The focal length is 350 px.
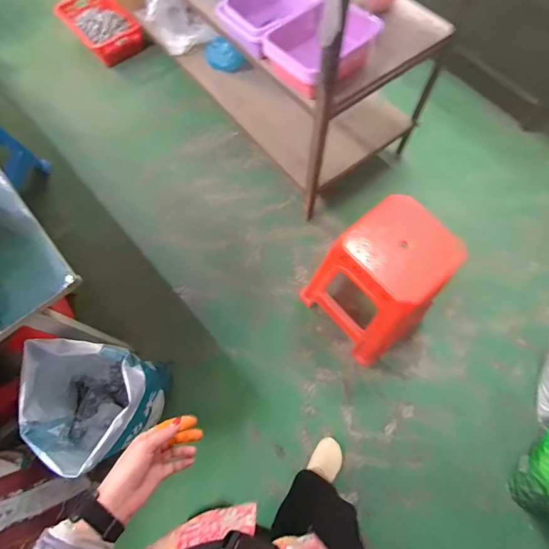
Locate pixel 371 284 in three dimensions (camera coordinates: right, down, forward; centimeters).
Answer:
(27.6, 2.8, 100.0)

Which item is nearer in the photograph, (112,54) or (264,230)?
(264,230)

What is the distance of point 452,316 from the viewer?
141.4 centimetres

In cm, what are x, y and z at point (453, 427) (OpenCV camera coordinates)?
(66.1, 56.4, 130.3)

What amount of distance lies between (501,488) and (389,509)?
38.1cm

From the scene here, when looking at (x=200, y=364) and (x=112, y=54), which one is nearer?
(x=200, y=364)

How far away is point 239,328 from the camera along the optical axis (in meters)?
1.54

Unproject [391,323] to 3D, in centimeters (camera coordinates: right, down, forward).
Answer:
(35.5, 14.7, 107.0)

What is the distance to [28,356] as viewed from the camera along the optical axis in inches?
31.03

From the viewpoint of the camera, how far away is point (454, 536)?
1.19 meters

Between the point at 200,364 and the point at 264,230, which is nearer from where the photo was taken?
the point at 200,364

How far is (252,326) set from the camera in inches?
60.69

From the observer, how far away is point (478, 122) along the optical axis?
5.826ft

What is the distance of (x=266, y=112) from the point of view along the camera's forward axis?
59.52 inches

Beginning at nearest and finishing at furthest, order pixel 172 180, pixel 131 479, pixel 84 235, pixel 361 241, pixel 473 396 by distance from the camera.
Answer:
pixel 131 479, pixel 361 241, pixel 473 396, pixel 84 235, pixel 172 180

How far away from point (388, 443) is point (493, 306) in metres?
0.67

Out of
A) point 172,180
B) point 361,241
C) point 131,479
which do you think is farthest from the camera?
point 172,180

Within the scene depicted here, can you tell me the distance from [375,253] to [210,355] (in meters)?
0.76

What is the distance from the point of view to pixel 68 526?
386 mm

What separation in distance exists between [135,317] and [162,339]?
0.462ft

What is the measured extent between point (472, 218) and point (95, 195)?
5.664 feet

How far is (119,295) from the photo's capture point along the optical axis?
1.34 m

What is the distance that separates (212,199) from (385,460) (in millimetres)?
1297
